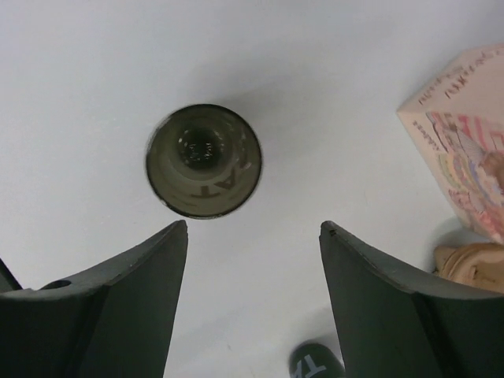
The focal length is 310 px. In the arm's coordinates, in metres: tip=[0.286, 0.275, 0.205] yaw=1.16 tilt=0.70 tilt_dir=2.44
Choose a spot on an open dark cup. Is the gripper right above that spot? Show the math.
Open dark cup: pixel (203, 161)
Going straight down, the gripper lands at: (214, 169)
Error right in the image ≈ -0.011 m
Error up in the image ≈ 0.007 m
Image right, in the arm's axes = (cos(yaw), sin(yaw)) = (cos(1.16), sin(1.16)) = (0.399, 0.917)
Image up, in the arm's axes = (-sin(yaw), cos(yaw)) = (-0.917, 0.399)
Move = error right × image right + error up × image up = -0.011 × (0.399, 0.917) + 0.007 × (-0.917, 0.399) = (-0.011, -0.007) m
Target = tip + move = (0.286, 0.275) + (-0.011, -0.007) = (0.275, 0.268) m
Distance to move = √((-0.011)² + (-0.007)²) = 0.013 m
Lined up (within 0.02 m)? 0.013 < 0.02, so yes
